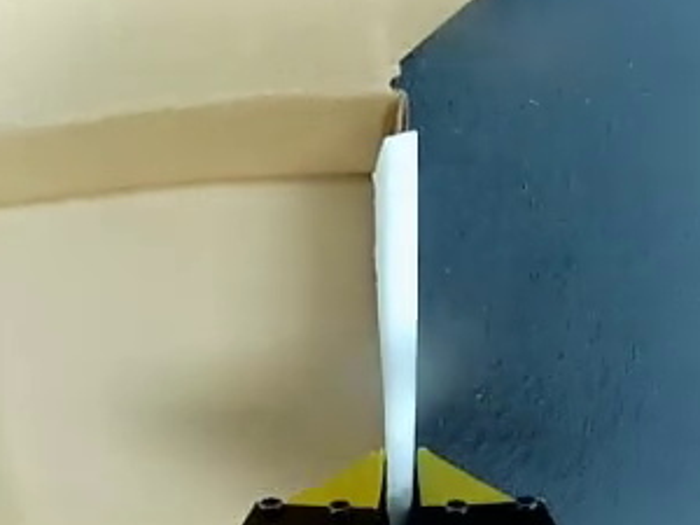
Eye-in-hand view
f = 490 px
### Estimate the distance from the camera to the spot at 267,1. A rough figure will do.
0.10m

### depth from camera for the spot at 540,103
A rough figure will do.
0.11m

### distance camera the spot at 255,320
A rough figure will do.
0.11m

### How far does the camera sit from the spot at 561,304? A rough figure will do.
0.12m

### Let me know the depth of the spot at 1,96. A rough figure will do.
0.10m

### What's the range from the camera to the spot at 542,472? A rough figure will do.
0.12m

